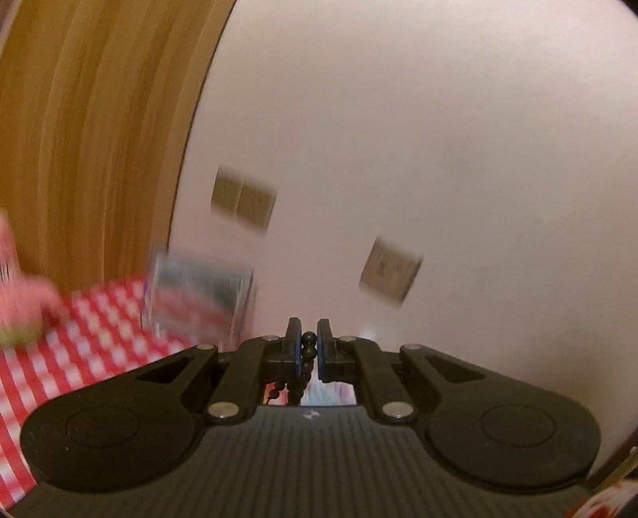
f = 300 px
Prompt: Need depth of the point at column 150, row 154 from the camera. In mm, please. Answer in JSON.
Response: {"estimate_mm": 578}

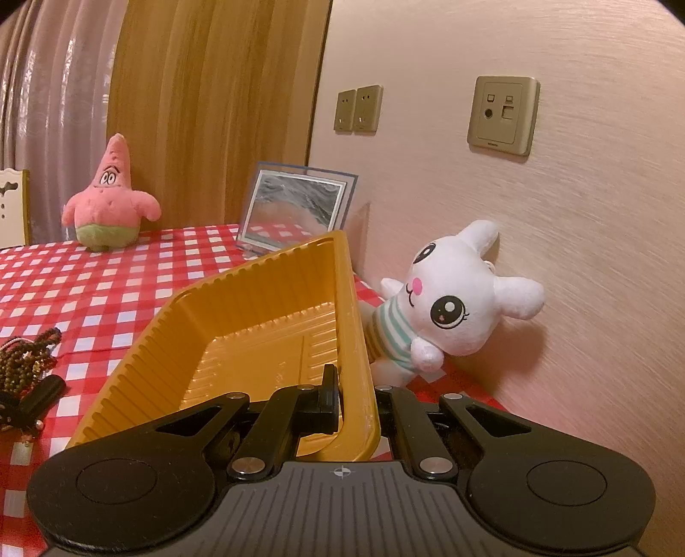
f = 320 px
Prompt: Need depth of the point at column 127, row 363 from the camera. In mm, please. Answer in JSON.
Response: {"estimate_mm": 207}

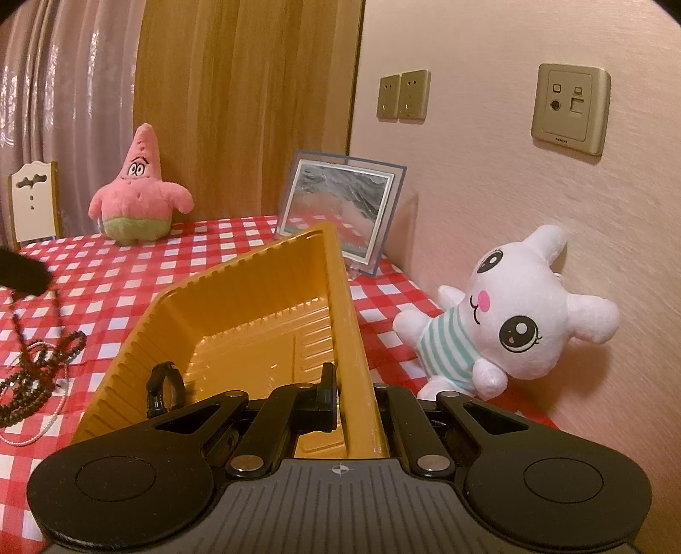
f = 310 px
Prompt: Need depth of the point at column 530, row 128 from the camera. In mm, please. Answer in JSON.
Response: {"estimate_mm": 246}

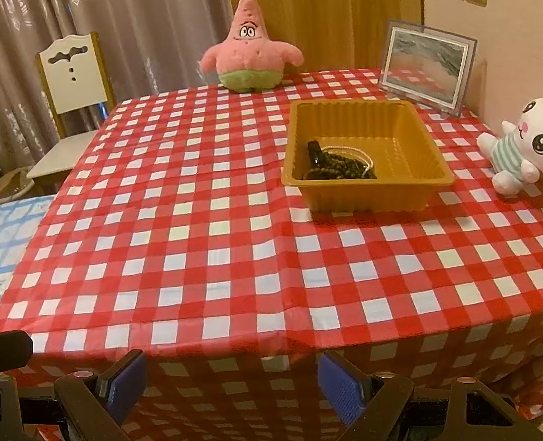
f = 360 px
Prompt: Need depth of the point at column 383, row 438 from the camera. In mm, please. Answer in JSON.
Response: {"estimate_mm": 60}

